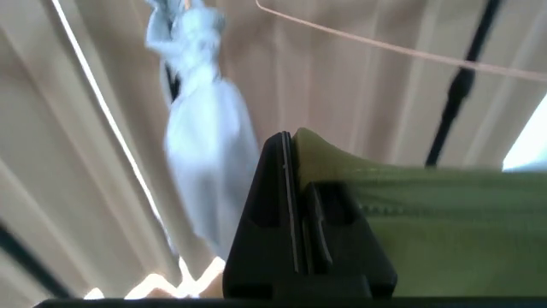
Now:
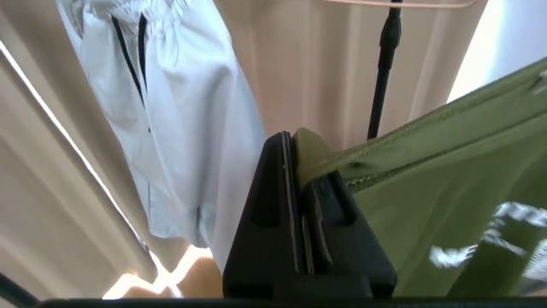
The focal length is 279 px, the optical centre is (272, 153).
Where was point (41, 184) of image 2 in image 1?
[91, 182]
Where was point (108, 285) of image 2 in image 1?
[134, 283]
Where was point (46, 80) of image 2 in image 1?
[110, 90]
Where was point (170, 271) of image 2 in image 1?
[195, 279]
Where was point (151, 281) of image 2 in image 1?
[176, 286]
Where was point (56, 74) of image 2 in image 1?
[120, 84]
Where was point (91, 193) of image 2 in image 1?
[134, 196]
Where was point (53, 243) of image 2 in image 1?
[93, 235]
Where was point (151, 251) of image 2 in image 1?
[181, 258]
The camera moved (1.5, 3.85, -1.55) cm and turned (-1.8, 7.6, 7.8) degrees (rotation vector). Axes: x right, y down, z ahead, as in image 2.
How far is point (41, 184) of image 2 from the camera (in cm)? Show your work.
Match in image 1: (91, 182)
Lens distortion: small
With the camera's turn undone = (91, 182) rotated by (1.8, -7.6, -7.8) degrees = (40, 205)
Parallax in y = 205 − 184 = 21 px
Pixels from centre = 205 − 153 = 52 px
Depth = (focal length × move down − pixels from centre × move ahead) / parallax = (279 × 3.85 − 52 × (-1.55)) / 21 = (1074.15 − (-80.6)) / 21 = 1154.75 / 21 = 55.0 cm
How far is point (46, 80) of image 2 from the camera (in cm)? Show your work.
Match in image 1: (110, 90)
Lens distortion: small
With the camera's turn undone = (110, 90) rotated by (1.8, -7.6, -7.8) degrees = (46, 102)
Parallax in y = 102 − 80 = 22 px
Pixels from centre = 102 − 153 = -51 px
Depth = (focal length × move down − pixels from centre × move ahead) / parallax = (279 × 3.85 − (-51) × (-1.55)) / 22 = (1074.15 − 79.05) / 22 = 995.1 / 22 = 45.2 cm
